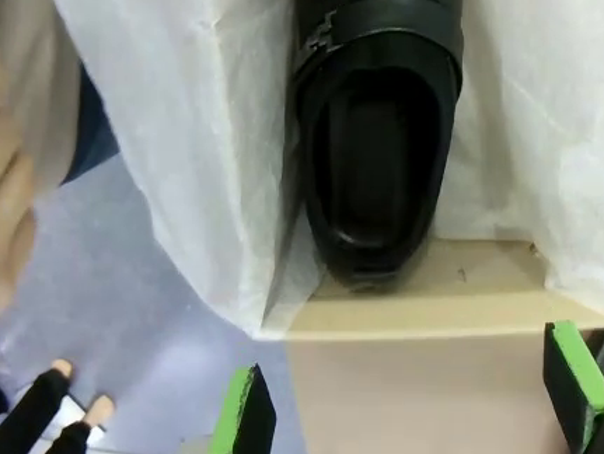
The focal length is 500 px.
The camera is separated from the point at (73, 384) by 175.0cm.
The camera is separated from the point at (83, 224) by 145.0cm.
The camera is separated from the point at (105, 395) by 173.3cm.
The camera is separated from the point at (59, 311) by 161.1cm.
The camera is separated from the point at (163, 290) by 148.7cm.
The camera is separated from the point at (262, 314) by 23.2cm.
